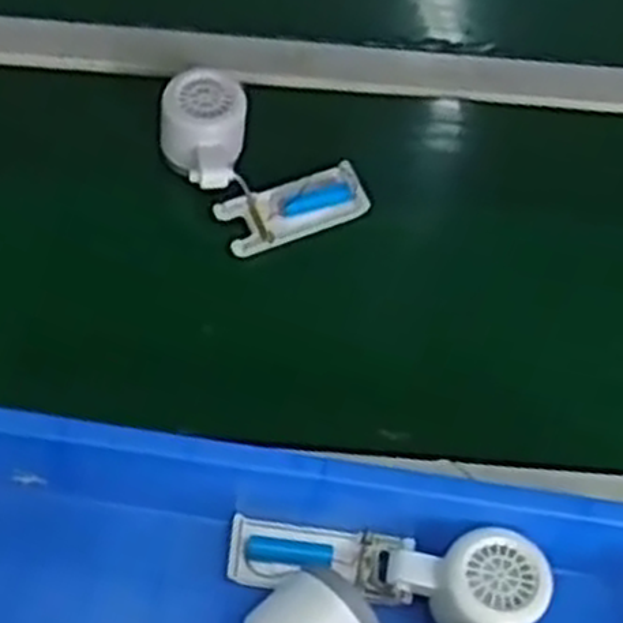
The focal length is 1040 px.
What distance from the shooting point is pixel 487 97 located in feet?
2.733

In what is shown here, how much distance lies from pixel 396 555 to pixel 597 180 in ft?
1.196

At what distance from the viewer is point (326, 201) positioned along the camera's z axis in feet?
2.438

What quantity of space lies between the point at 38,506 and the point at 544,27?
58.9cm

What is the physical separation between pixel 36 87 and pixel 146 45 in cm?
8.9

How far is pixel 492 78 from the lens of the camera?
84.6cm

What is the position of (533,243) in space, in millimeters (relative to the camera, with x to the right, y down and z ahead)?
(167, -49, 826)

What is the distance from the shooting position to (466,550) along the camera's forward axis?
0.564m

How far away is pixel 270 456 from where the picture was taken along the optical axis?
558 millimetres

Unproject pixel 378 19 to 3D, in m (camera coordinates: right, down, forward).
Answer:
(0.054, -0.244, 0.929)

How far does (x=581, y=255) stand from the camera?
0.810 metres

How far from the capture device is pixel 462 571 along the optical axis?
1.826 feet

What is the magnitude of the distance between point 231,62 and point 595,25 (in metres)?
0.309

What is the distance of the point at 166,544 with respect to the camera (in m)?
0.585

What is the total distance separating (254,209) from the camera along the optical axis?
0.723 m

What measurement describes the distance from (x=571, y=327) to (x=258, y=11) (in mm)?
380

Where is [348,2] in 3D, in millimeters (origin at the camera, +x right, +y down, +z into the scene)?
(28, -260, 931)

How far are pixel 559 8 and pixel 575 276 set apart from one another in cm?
24.9
